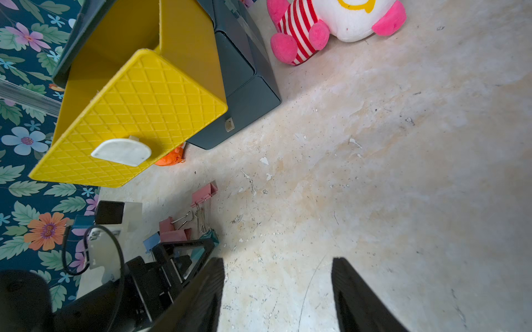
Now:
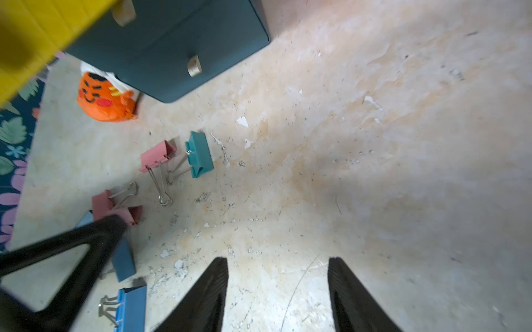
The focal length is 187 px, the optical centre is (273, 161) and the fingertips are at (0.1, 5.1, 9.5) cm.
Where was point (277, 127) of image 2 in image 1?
[289, 164]
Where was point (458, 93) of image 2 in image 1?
[412, 134]
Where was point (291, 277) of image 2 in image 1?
[305, 275]
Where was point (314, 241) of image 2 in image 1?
[321, 247]
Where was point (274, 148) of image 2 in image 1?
[288, 179]
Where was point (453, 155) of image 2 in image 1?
[412, 177]
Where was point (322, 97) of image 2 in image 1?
[320, 140]
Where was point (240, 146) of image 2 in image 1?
[263, 179]
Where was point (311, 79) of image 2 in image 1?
[312, 127]
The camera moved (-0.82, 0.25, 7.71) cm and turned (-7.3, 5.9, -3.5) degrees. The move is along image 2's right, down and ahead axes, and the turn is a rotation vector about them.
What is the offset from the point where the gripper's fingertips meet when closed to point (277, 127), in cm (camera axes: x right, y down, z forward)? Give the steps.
Match in image 1: (289, 164)
Lens distortion: small, but non-square pixels can throw off triangulation
Estimated depth ≈ 20.6 cm
Right of the camera ≈ 0.4 cm
Down from the camera ≈ -3.5 cm
From the fingertips = (right, down, depth) − fingertips = (0.4, -3.5, 20.6) − (0.1, 5.1, 9.5) = (0.3, -8.6, 11.1) cm
Is that point where the fingertips would close? no
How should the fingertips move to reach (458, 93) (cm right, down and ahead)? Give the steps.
Match in image 1: (412, 134)
Lens distortion: small
With the camera's turn undone = (412, 134) rotated by (7.3, -5.9, 3.5) degrees = (389, 120)
Disparity in x = 389 − 458 = -69 px
Pixels from centre = 389 − 273 = 116 px
Depth = (focal length × move right − pixels from centre × move ahead) ÷ disparity = (187 × (-0.82) − 116 × 7.71) ÷ (-69) = (-153.34 − 894.36) ÷ (-69) = -1047.7 ÷ (-69) = 15.2 cm
Right of the camera ≈ 15.1 cm
Down from the camera ≈ -5.2 cm
From the fingertips = (right, down, depth) − fingertips = (15.1, -5.2, 15.2) − (0.1, 5.1, 9.5) = (15.0, -10.3, 5.7) cm
Is that point where the fingertips would close? no
